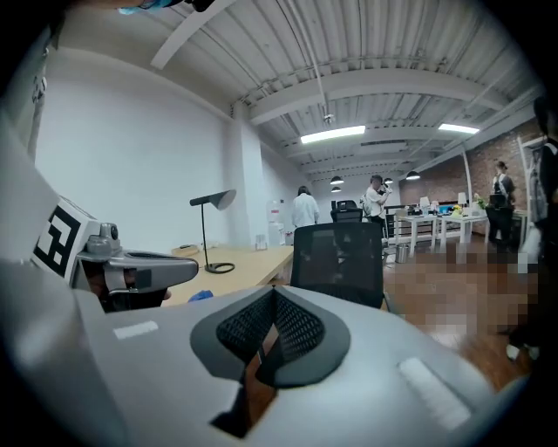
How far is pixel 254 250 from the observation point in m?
1.183

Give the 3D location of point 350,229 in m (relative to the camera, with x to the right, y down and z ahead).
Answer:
(0.394, 0.049, 0.659)

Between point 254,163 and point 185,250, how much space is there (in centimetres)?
152.6

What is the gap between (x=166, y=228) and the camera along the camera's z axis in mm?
1007

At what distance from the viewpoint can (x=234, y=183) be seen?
176.5 centimetres

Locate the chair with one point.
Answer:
[338,254]

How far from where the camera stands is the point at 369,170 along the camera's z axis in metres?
4.236

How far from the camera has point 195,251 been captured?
116.0cm

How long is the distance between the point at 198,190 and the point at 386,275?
9.156 ft

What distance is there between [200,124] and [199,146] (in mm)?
320

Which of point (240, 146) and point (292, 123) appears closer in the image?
point (240, 146)

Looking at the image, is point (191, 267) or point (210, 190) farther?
point (210, 190)

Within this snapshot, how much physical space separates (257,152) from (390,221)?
335.3 cm

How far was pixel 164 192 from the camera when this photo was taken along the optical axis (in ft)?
3.268

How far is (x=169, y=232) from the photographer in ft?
3.391

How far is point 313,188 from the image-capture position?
4.971 metres

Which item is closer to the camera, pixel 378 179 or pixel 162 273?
pixel 162 273

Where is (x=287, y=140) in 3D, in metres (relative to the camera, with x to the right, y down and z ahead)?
(0.264, -2.121, 3.168)
